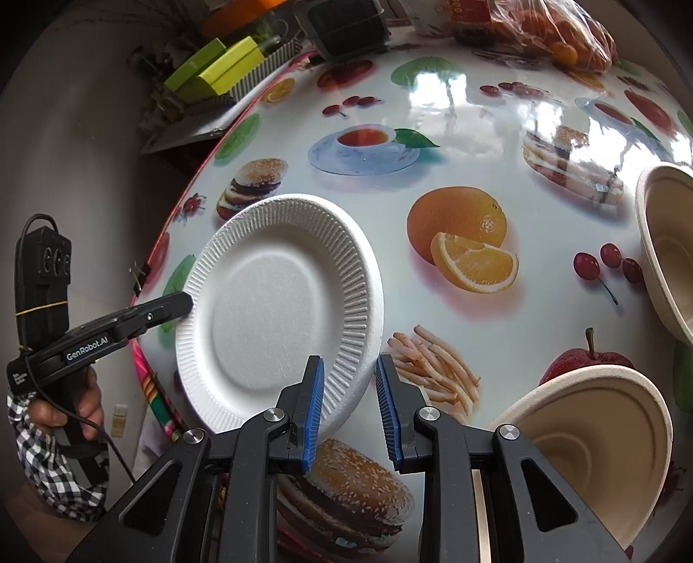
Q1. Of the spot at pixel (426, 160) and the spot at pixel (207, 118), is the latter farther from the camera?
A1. yes

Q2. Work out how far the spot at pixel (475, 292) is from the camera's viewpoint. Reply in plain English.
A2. It's roughly 0.138 m from the lens.

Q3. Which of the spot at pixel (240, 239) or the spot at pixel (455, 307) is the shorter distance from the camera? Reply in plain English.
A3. The spot at pixel (455, 307) is nearer the lens.

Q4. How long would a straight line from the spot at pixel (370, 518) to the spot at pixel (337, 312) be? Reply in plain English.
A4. About 0.128 m, straight-line.

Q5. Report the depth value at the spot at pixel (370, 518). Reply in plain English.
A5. Roughly 0.117 m from the viewpoint.

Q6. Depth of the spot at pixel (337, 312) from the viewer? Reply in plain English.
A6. Roughly 0.144 m.

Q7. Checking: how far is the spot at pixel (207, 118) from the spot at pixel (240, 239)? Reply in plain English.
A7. Looks like 0.510 m.

